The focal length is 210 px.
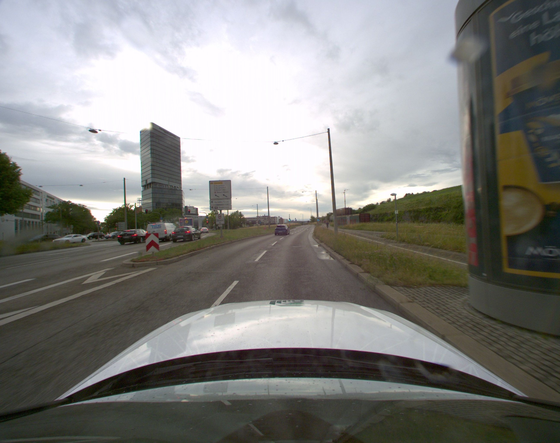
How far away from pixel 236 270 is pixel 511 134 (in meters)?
6.42

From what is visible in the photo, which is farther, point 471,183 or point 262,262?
point 262,262

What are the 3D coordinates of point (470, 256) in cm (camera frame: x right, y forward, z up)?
(292, 328, -56)

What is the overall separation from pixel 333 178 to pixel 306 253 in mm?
14864

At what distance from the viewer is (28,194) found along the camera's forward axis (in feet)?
65.9

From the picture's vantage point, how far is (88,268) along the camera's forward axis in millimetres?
7308

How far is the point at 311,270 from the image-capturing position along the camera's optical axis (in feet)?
21.4

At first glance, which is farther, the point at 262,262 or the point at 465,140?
the point at 262,262

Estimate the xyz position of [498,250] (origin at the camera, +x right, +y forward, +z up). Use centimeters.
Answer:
(287, 281, -40)

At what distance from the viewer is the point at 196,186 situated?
19716mm

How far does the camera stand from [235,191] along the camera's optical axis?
2039 centimetres

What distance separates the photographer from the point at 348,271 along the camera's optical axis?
6.31 meters

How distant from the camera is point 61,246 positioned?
70.6ft

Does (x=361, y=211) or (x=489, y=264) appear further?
(x=361, y=211)

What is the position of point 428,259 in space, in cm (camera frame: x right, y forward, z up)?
(470, 679, -125)

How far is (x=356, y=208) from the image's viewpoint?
6885cm

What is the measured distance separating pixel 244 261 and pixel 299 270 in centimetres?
260

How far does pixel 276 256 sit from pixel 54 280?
6945mm

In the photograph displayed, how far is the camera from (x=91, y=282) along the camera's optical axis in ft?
17.9

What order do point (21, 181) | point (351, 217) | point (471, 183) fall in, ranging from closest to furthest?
1. point (471, 183)
2. point (21, 181)
3. point (351, 217)

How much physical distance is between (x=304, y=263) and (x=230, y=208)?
14259 millimetres

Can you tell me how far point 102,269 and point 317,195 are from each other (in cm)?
6452

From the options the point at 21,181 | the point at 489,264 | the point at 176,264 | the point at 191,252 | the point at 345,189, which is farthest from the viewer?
the point at 345,189
